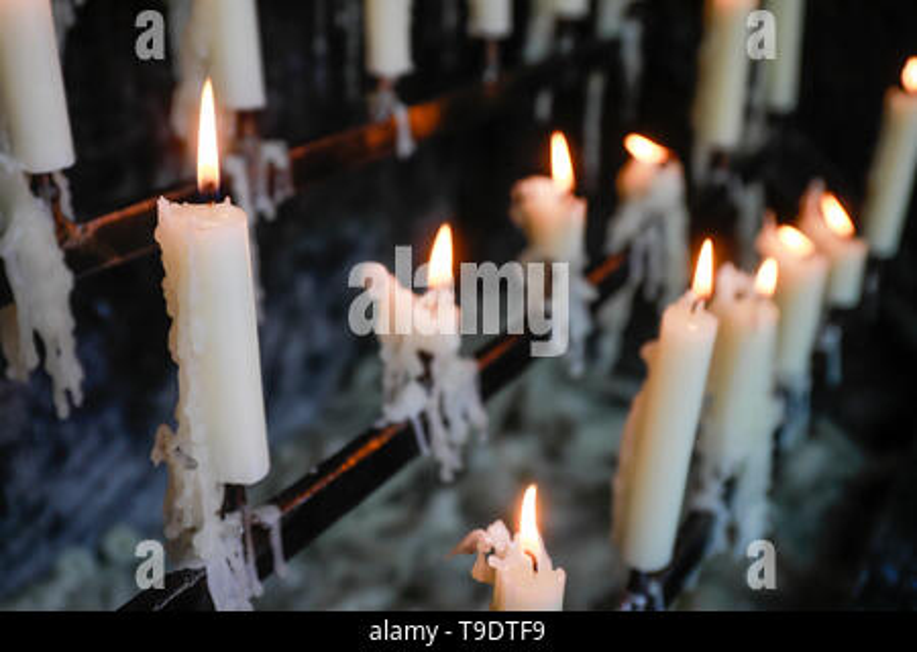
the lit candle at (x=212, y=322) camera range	41.4 centimeters
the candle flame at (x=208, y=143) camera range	42.0 centimeters
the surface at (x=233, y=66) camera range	55.1 centimeters
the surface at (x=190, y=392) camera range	43.0 centimeters
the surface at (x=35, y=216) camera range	48.5 centimeters
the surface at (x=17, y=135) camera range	46.5 centimeters
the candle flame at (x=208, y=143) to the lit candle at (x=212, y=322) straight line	5.2 centimeters
